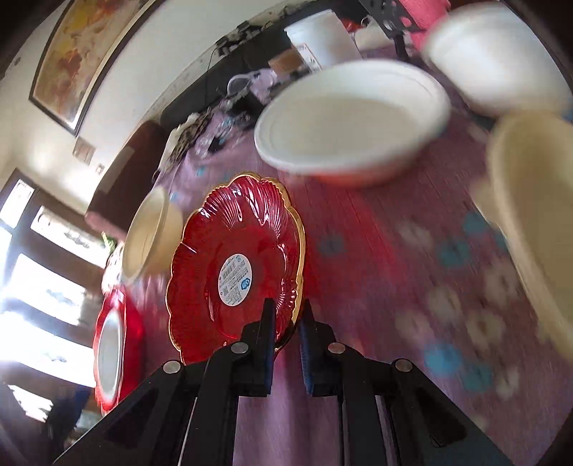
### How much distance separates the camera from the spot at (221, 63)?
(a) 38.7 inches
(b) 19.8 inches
(a)

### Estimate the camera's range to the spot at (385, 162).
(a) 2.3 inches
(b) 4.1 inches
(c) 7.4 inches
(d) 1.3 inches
(b)

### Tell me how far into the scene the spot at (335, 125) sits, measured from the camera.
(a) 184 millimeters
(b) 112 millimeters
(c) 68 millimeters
(a)

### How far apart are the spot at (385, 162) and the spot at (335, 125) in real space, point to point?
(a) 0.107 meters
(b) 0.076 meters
(a)

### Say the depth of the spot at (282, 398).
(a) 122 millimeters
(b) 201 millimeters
(a)

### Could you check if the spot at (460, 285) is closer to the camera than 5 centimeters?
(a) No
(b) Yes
(a)

